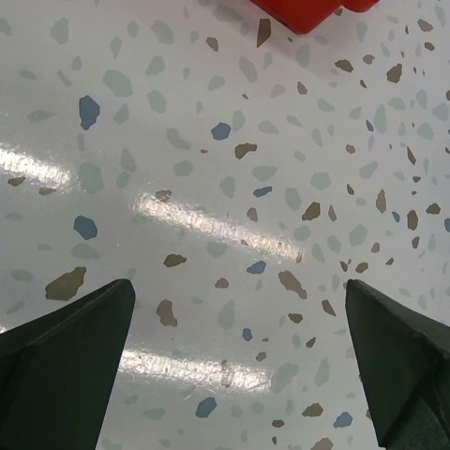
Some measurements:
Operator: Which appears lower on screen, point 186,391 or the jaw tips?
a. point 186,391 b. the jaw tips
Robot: a.
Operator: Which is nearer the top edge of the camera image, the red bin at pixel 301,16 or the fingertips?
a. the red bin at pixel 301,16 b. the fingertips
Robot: a.
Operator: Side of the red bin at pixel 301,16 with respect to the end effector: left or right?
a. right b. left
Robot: a.
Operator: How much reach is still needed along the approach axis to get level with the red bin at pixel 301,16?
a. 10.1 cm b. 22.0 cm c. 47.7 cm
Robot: b.
